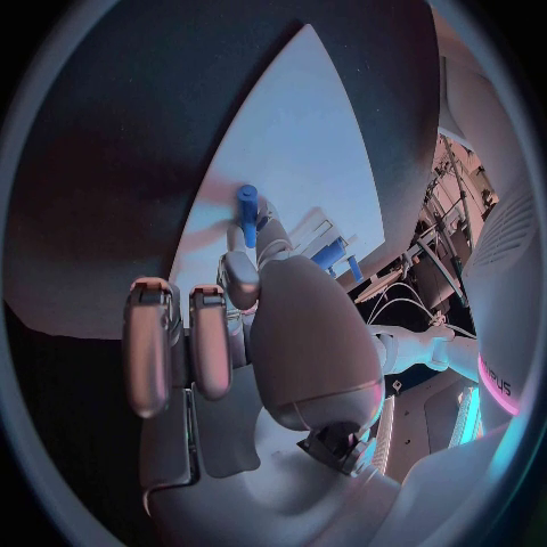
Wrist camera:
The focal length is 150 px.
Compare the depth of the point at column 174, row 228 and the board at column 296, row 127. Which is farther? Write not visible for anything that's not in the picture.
the point at column 174, row 228
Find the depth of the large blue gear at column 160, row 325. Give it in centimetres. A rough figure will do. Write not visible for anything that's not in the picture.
not visible
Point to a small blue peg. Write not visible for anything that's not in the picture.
column 247, row 210
